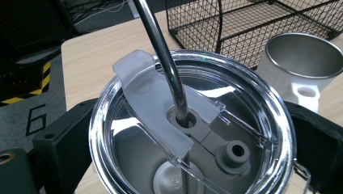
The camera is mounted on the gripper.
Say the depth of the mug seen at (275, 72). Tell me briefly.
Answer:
21.1 centimeters.
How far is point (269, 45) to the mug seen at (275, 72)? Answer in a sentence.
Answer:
I get 4.7 centimeters.
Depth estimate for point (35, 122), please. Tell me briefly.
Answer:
Close to 107.5 centimeters.
